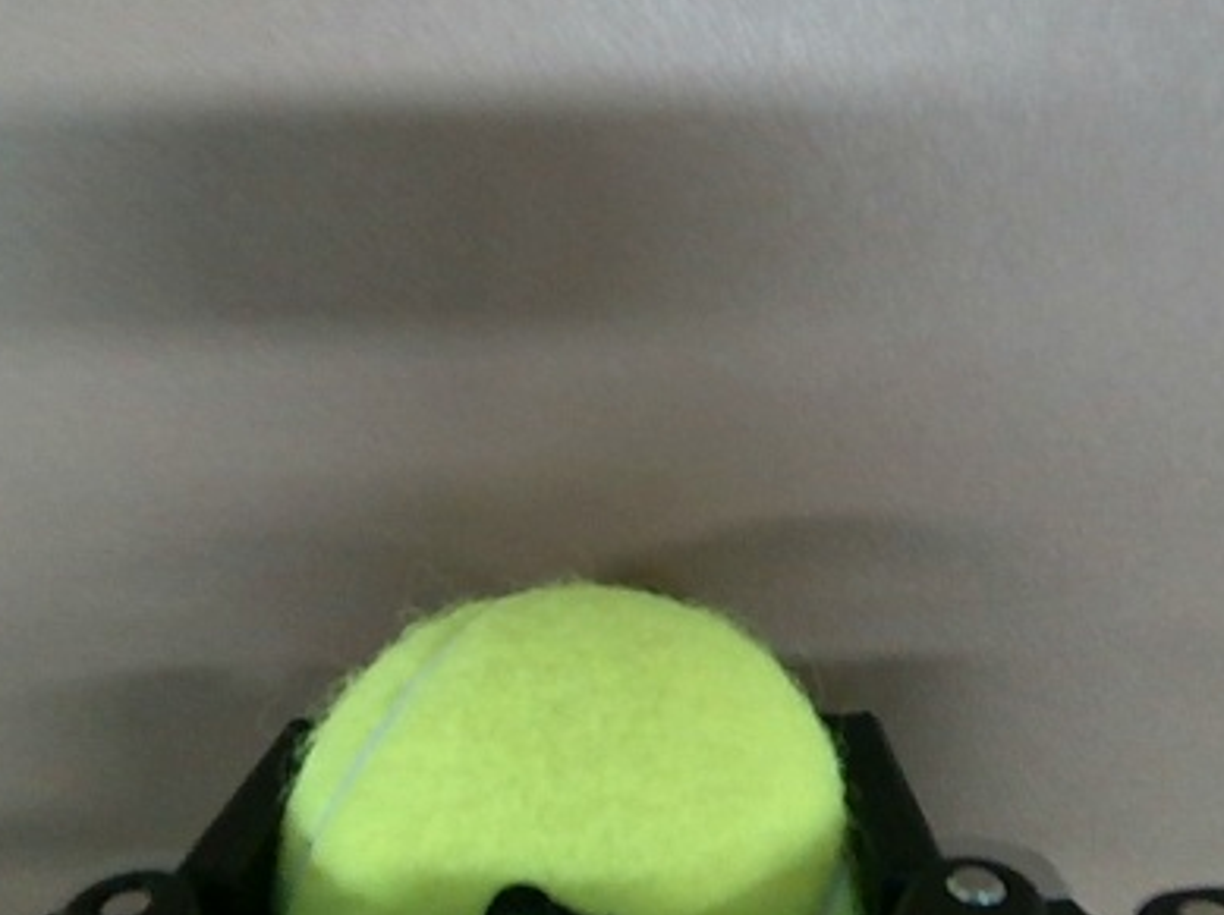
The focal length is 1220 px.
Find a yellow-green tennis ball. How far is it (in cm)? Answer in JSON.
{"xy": [564, 844], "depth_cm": 10.8}
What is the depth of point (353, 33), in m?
0.15
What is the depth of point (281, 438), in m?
0.16
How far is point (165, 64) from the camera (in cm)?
15.0
